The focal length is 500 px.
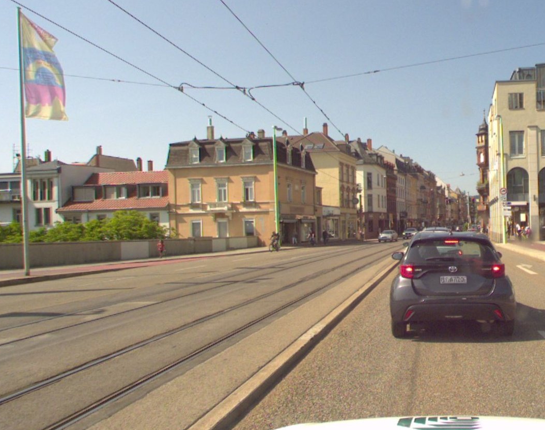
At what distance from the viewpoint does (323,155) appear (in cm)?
6922

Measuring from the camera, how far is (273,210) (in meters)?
50.7

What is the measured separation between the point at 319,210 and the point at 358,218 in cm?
1574

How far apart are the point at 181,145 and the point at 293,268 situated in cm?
3718

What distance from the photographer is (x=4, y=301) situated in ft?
50.4

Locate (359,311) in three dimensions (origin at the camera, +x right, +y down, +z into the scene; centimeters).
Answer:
(158, 174, 913)

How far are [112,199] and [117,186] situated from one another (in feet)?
4.52

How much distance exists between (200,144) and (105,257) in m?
23.7

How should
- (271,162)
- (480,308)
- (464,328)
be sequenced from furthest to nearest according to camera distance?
(271,162) > (464,328) > (480,308)

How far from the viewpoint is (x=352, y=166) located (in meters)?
74.1

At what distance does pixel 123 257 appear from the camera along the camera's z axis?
112 feet

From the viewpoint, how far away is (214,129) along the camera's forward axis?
203ft

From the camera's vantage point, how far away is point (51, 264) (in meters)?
29.6

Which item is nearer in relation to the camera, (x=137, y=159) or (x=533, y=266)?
(x=533, y=266)

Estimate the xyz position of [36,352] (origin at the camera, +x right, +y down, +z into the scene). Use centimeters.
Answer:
(-274, 169, 738)

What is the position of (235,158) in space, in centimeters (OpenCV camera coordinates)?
(-301, -538, 5254)

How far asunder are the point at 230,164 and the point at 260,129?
6.59m

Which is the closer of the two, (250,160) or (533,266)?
(533,266)

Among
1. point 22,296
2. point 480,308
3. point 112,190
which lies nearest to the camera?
point 480,308

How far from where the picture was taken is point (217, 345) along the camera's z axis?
6886 mm

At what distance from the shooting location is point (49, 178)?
6124cm

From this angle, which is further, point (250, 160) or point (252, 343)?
point (250, 160)

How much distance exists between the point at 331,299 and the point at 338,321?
2265 mm
